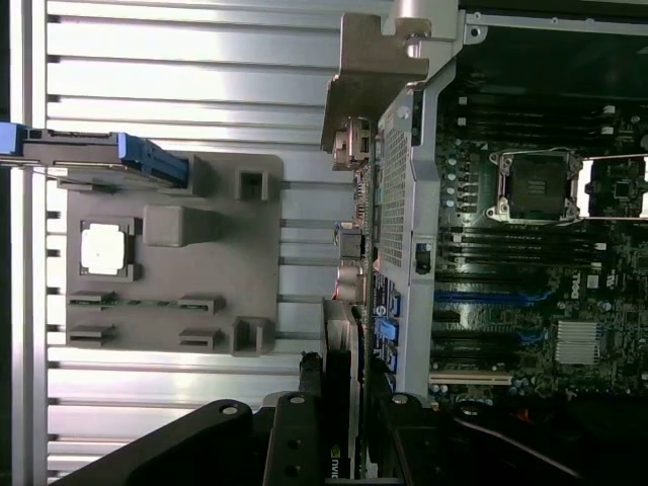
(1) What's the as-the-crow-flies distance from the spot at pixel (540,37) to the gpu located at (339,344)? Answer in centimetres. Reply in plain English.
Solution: Measured point to point, the spot at pixel (540,37) and the gpu located at (339,344) are 25.6 centimetres apart.
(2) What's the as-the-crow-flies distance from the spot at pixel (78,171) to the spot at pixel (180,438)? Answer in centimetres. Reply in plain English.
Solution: Measured point to point, the spot at pixel (78,171) and the spot at pixel (180,438) are 26.4 centimetres apart.
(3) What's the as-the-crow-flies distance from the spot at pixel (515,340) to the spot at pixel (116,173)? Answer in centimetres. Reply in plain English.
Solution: Measured point to point, the spot at pixel (515,340) and the spot at pixel (116,173) are 39.7 centimetres apart.
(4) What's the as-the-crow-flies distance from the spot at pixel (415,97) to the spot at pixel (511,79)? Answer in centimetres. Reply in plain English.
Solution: Measured point to point, the spot at pixel (415,97) and the spot at pixel (511,79) are 15.8 centimetres apart.
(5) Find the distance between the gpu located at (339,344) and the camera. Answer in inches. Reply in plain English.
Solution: The gpu located at (339,344) appears at a camera distance of 5.4 inches.
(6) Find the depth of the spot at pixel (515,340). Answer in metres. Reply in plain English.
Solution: Seen from the camera, the spot at pixel (515,340) lies at a depth of 0.408 metres.
